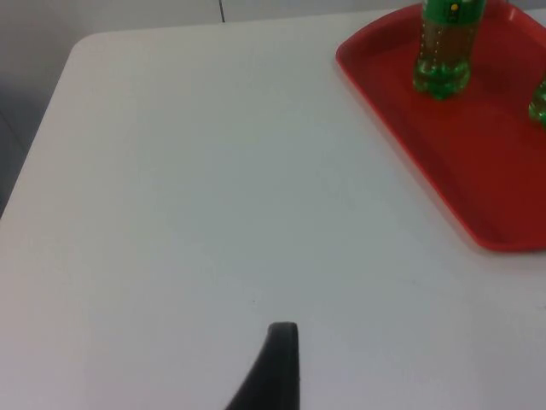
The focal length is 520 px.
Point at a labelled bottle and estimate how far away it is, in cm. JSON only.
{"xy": [444, 51], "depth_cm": 55.6}
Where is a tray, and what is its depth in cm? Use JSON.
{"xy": [461, 163], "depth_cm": 53.2}
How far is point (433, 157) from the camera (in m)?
0.541
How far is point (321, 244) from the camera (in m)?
0.482
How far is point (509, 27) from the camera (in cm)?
67.6
